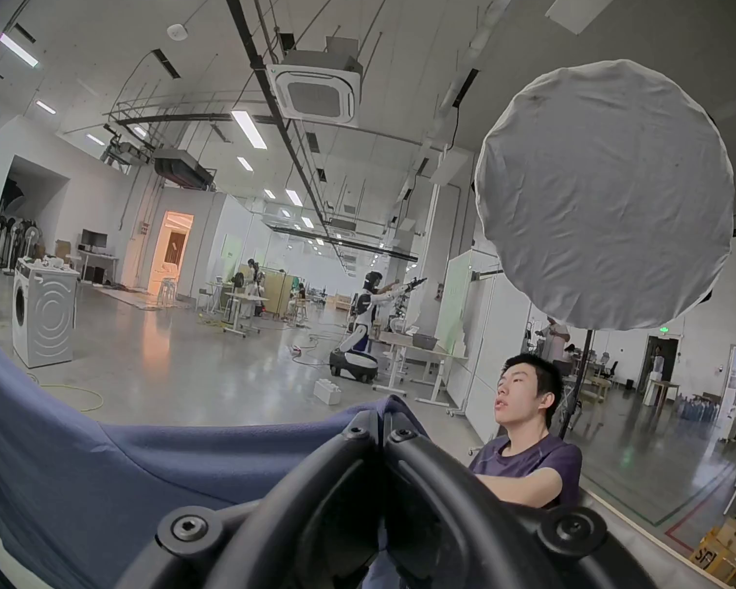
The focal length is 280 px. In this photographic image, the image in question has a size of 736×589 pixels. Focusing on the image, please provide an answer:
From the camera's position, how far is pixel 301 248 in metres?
7.005

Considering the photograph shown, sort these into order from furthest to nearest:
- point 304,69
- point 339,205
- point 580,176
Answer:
point 339,205
point 304,69
point 580,176

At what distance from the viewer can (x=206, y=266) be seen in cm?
608.1

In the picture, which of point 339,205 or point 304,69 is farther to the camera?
point 339,205

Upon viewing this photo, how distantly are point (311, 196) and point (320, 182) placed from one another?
0.786 m

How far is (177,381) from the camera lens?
2387 millimetres

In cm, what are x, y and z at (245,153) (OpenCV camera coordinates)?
(-322.5, -365.2, 616.9)

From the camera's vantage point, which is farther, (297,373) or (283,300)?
(283,300)

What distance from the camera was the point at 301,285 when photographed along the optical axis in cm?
682.8

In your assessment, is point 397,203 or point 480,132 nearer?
point 480,132

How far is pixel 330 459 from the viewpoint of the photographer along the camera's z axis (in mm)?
72

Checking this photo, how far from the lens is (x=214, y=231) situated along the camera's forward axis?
240.99 inches

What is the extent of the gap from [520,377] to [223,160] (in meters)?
8.002

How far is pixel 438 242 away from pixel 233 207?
5218 mm

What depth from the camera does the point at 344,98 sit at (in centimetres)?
256.3

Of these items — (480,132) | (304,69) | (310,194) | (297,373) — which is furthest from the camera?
(310,194)

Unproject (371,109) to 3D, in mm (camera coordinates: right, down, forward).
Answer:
(33, -3712, 4745)

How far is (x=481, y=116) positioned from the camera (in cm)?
405.8

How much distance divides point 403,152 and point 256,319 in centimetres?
536.2

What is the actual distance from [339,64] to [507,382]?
10.101 ft

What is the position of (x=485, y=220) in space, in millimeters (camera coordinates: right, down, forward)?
(374, -241, 814)

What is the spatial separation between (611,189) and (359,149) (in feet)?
21.325

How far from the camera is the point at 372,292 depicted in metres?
4.034
